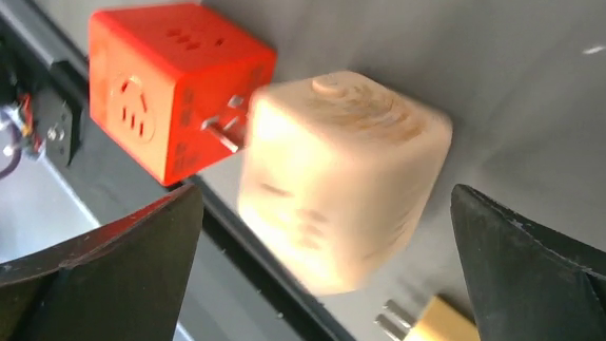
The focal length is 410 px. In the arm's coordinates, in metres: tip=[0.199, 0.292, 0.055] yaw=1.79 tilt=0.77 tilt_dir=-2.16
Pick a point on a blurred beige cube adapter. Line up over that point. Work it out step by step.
Blurred beige cube adapter: at (337, 181)
Spot straight below the gripper: (326, 192)
Offset right in the image ≈ 0.013 m
Offset up in the image ≈ 0.013 m
Image right, in the arm's axes = (cos(yaw), sin(yaw)) = (cos(1.79), sin(1.79)) = (-0.217, 0.976)
Image up, in the arm's axes = (-sin(yaw), cos(yaw)) = (-0.976, -0.217)
Move = offset right × image right + offset up × image up = 0.013 × (-0.217, 0.976) + 0.013 × (-0.976, -0.217) = (-0.016, 0.010) m
Goal = tip + move = (0.199, 0.292) + (-0.016, 0.010) = (0.183, 0.302) m
Distance to move = √((-0.016)² + 0.010²) = 0.019 m
Lined up before the move (within 0.02 m)? 0.019 < 0.02, so yes
